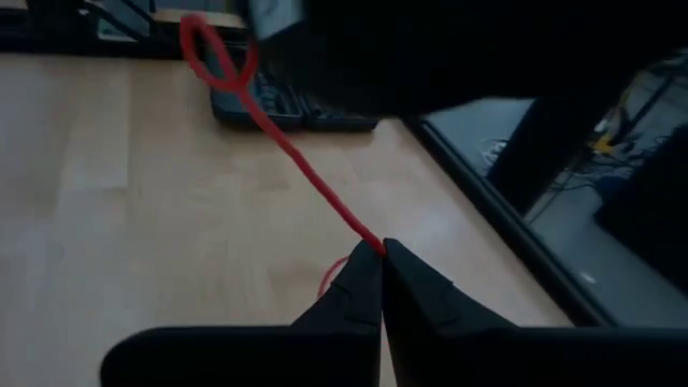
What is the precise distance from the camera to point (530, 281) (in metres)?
0.293

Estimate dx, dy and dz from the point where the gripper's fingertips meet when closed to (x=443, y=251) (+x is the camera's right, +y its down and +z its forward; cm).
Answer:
(7.1, 2.9, 18.6)

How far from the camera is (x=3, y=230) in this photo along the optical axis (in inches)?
8.67

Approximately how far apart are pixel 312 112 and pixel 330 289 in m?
0.320

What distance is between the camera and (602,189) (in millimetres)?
1913

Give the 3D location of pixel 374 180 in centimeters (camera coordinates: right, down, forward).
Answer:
(2.7, -1.4, 34.4)

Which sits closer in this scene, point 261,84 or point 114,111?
point 114,111

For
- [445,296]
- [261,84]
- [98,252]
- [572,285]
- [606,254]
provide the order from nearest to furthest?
[445,296], [98,252], [572,285], [261,84], [606,254]

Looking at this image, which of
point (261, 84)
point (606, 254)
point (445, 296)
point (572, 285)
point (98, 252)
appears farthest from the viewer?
point (606, 254)

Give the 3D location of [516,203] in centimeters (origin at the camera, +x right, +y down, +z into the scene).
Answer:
(42.0, 2.2, 86.3)

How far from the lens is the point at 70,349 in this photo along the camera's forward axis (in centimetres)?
18.1

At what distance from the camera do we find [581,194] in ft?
6.302

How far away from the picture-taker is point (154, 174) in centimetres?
28.4

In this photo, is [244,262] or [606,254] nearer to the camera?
[244,262]

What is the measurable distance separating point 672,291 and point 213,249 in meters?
1.994

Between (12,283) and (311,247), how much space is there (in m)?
0.179

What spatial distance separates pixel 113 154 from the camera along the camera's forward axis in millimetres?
289

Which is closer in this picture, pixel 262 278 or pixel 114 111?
pixel 262 278

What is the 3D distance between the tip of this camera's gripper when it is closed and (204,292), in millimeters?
157

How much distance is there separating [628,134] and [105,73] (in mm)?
2484

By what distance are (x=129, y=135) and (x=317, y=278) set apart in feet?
0.711

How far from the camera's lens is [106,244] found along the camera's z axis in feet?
0.753

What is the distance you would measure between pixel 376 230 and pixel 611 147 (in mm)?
2205

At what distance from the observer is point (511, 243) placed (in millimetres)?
315

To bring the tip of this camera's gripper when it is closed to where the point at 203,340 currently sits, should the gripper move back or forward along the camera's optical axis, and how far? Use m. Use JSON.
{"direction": "back", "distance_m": 0.075}

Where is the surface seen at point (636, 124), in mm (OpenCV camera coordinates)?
(1725, -420, 2054)

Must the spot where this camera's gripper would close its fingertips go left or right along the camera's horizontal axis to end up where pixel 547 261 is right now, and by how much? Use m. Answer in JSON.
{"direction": "right", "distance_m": 0.157}
